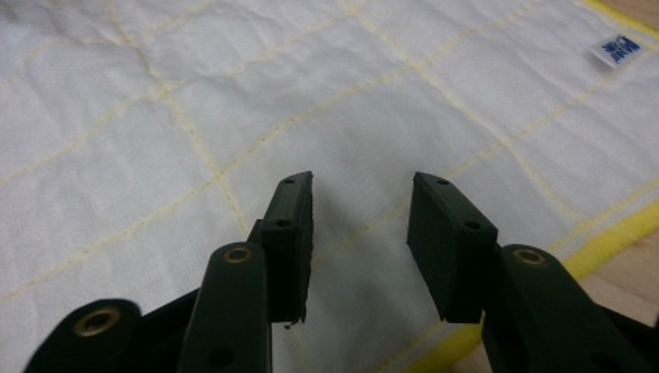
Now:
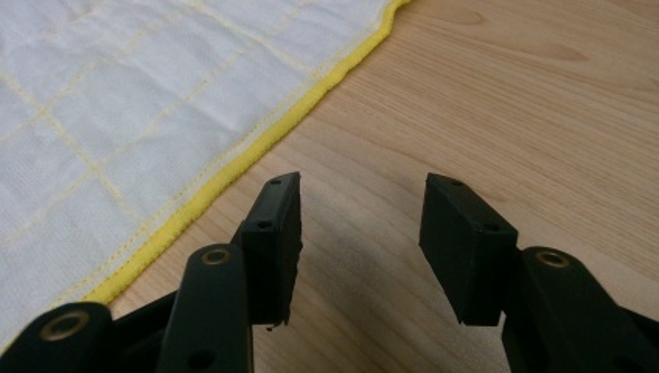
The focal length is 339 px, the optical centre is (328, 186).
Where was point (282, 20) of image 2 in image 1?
[355, 18]
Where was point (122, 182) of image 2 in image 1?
[195, 212]
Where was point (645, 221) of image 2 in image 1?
out of view
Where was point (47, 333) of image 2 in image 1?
on the gripper
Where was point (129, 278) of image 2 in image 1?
hidden
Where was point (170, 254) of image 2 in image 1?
hidden
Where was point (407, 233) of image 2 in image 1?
hidden
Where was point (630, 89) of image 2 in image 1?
out of view
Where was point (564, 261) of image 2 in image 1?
on the gripper
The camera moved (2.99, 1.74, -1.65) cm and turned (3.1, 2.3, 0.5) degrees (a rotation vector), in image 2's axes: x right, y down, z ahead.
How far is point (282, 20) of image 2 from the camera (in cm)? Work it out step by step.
Same point in image 1: (355, 18)
Lens distortion: small
Corrected for the turn = (355, 18) rotated by (-3.1, -2.3, -0.5) degrees = (339, 40)
Shift in x = 339 − 282 = 57 px
Pixels from centre = 339 − 328 = 11 px
Depth = (focal length × move right − pixels from centre × move ahead) ÷ shift = (339 × 2.99 − 11 × (-1.65)) ÷ 57 = (1013.61 − (-18.15)) ÷ 57 = 1031.76 ÷ 57 = 18.1 cm
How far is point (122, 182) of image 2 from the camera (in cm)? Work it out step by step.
Same point in image 1: (195, 212)
Lens distortion: small
Corrected for the turn = (195, 212) rotated by (-3.1, -2.3, -0.5) degrees = (179, 232)
Shift in x = 179 − 122 = 57 px
Pixels from centre = 179 − 328 = -149 px
Depth = (focal length × move right − pixels from centre × move ahead) ÷ shift = (339 × 2.99 − (-149) × (-1.65)) ÷ 57 = (1013.61 − 245.85) ÷ 57 = 767.76 ÷ 57 = 13.5 cm
